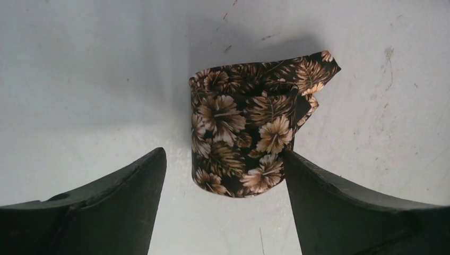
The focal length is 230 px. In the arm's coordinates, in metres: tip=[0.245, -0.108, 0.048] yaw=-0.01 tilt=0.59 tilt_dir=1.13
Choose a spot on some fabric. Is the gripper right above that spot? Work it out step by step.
Fabric: at (253, 102)
Spot straight below the gripper: (222, 155)
Gap right in the image ~ 0.012 m
Gap up in the image ~ 0.039 m
Image right, in the arm's axes = (cos(yaw), sin(yaw)) = (cos(-0.01), sin(-0.01)) = (1.000, -0.010)
Image up, in the arm's axes = (-sin(yaw), cos(yaw)) = (0.010, 1.000)
Move = gap right * image right + gap up * image up = 0.012 * (1.000, -0.010) + 0.039 * (0.010, 1.000) = (0.012, 0.039) m
Goal = tip + move = (0.245, -0.108) + (0.012, 0.039) = (0.257, -0.069) m
Distance to move = sqrt(0.012**2 + 0.039**2) = 0.041 m
Lined up (within 0.02 m)? 0.041 >= 0.02, so no
